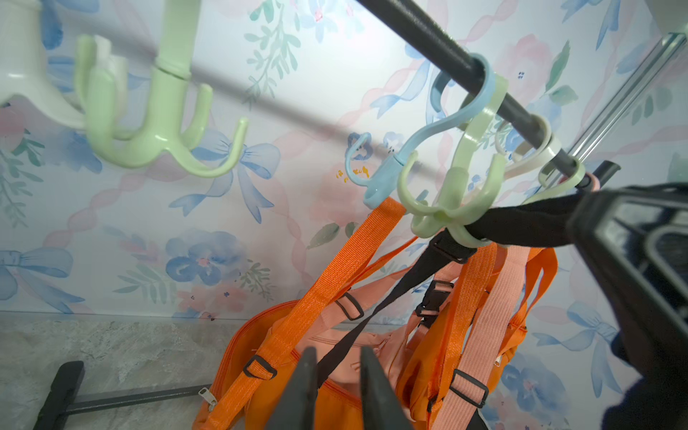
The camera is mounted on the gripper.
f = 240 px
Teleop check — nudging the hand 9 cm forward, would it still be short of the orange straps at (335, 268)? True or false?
True

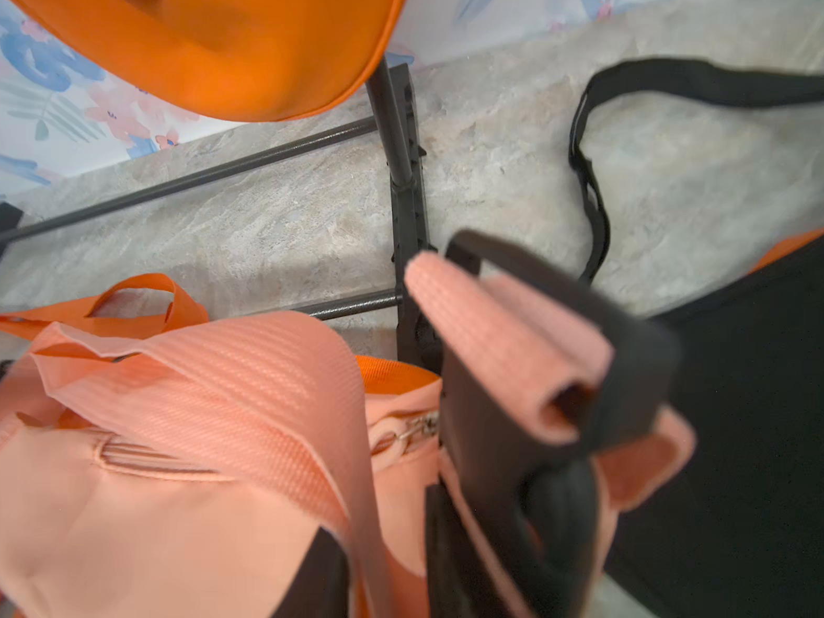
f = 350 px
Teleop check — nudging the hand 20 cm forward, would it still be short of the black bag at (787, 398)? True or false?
False

